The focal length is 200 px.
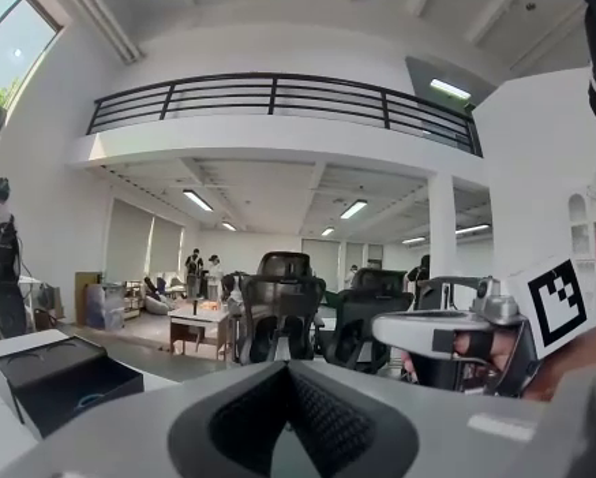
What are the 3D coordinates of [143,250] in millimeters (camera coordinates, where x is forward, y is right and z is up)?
(4419, -3879, -226)

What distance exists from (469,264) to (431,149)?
4.280m

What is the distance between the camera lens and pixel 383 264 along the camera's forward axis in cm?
556.9

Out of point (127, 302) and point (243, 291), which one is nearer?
point (243, 291)

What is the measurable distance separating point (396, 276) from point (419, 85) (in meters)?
4.590

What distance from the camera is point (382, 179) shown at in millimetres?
3339

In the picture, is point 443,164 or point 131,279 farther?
point 131,279

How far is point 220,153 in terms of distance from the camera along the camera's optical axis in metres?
2.386

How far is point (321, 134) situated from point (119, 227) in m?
4.323

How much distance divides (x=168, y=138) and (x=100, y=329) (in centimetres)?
321.0

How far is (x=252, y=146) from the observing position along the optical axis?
2.248m

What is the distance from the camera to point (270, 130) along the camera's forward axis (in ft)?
7.444

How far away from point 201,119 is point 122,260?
3548 mm

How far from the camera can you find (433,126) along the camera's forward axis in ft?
9.136

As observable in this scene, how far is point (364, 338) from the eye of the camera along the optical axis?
124.2cm

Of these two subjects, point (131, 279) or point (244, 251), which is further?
point (244, 251)

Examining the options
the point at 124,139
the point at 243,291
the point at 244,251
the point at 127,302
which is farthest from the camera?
the point at 244,251

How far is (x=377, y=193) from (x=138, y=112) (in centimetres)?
440.2

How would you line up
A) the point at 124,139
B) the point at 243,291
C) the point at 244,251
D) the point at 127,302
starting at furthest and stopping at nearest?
the point at 244,251 → the point at 127,302 → the point at 124,139 → the point at 243,291

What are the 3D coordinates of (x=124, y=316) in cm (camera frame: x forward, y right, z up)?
(324.4, -356.5, -152.7)

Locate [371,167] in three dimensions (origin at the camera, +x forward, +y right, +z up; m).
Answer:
(2.536, 0.941, 0.925)

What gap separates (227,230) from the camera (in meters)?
5.715

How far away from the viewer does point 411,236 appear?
536.3 cm
